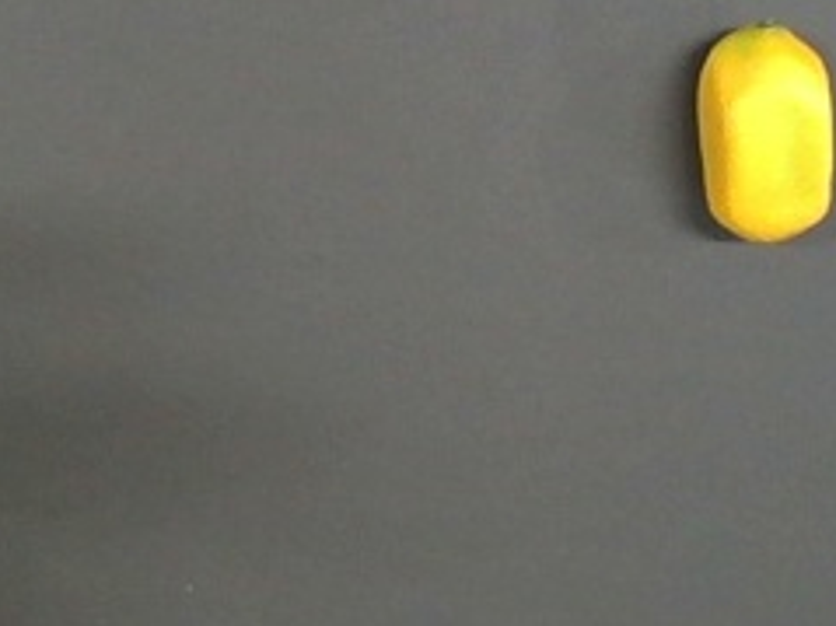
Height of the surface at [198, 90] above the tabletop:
0.00 m
